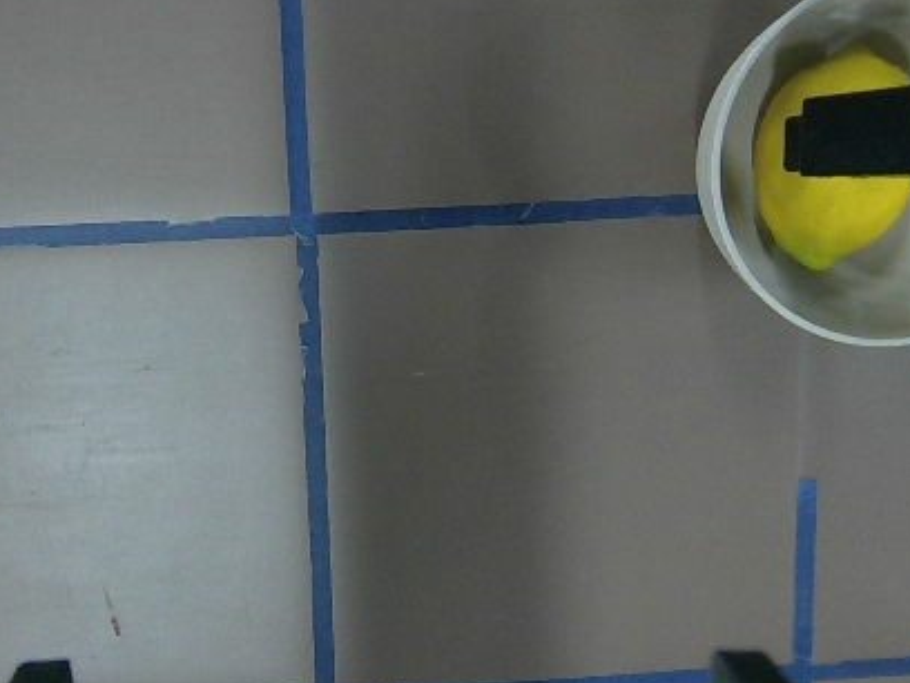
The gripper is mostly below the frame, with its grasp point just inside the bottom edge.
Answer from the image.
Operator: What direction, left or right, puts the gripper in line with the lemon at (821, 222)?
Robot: Right
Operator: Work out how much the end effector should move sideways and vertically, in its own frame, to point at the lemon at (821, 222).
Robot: Right by 20.0 cm, up by 6.1 cm
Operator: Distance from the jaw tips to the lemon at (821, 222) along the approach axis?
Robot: 27.8 cm
